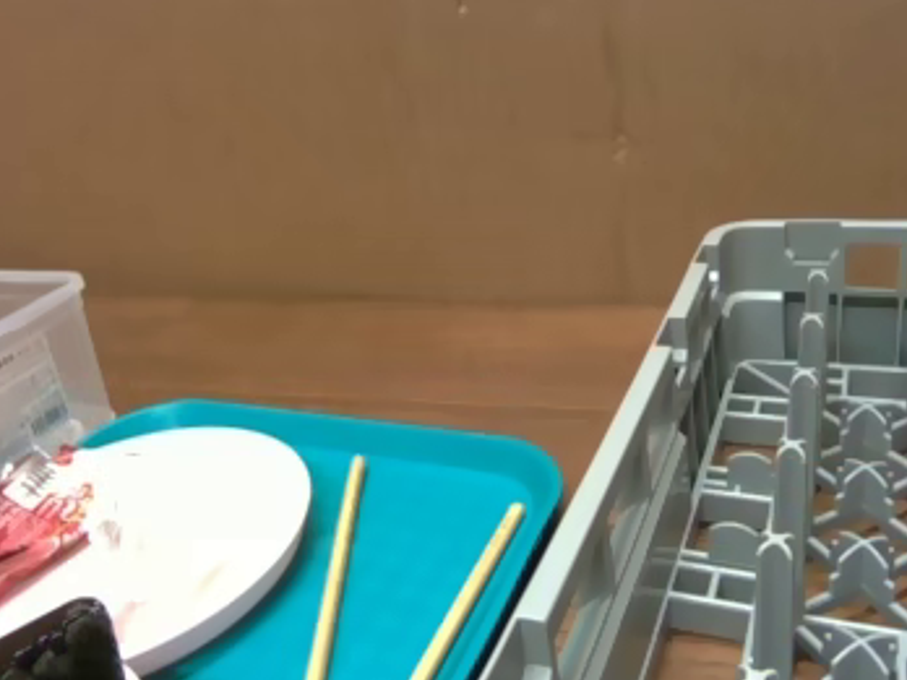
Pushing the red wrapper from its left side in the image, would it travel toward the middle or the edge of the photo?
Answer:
The middle
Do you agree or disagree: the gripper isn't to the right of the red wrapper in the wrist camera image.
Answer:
Disagree
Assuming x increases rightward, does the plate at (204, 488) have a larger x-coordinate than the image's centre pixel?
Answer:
No
